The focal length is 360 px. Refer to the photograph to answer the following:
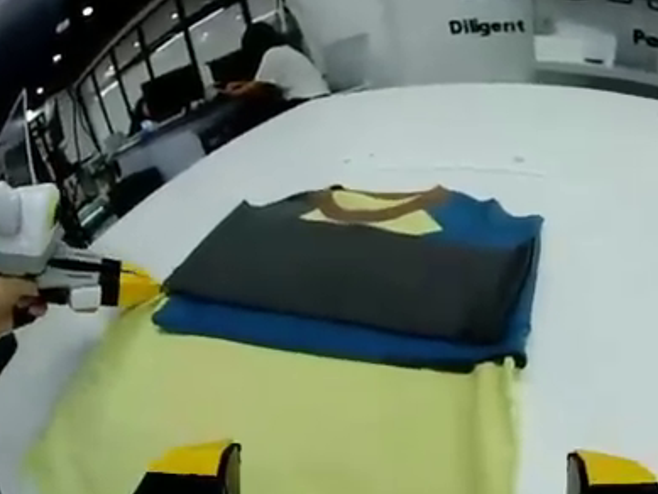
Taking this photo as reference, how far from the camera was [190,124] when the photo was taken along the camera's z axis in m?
2.012

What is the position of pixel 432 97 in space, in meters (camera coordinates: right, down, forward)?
(0.227, -0.361, 0.769)

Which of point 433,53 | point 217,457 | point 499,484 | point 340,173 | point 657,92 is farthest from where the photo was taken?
point 433,53

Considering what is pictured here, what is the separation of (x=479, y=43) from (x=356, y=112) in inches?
76.73

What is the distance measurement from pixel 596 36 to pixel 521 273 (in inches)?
85.43

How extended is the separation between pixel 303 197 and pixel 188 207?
23.7cm

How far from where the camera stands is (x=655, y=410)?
0.107 m

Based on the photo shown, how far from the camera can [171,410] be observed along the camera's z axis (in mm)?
208

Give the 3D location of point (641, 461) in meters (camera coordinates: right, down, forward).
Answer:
(0.138, 0.095, 0.092)

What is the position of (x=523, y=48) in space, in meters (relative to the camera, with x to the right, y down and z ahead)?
(1.235, -1.426, 1.915)

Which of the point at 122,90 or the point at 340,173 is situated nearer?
the point at 340,173

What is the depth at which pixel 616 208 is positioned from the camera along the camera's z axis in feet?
0.818

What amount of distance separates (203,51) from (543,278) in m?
4.543

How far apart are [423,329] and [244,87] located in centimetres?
222.7

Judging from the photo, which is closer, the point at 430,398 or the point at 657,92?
the point at 430,398

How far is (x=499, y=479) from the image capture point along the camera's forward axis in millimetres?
115

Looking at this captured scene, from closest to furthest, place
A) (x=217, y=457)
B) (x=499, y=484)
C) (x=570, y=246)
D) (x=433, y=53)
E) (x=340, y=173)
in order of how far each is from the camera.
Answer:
(x=217, y=457)
(x=499, y=484)
(x=570, y=246)
(x=340, y=173)
(x=433, y=53)

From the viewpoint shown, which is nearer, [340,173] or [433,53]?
[340,173]

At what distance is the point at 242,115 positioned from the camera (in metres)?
2.157

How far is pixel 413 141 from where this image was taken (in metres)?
0.508

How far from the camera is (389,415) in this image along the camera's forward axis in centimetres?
16.4

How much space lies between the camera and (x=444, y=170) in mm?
393

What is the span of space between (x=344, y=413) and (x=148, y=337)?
204mm
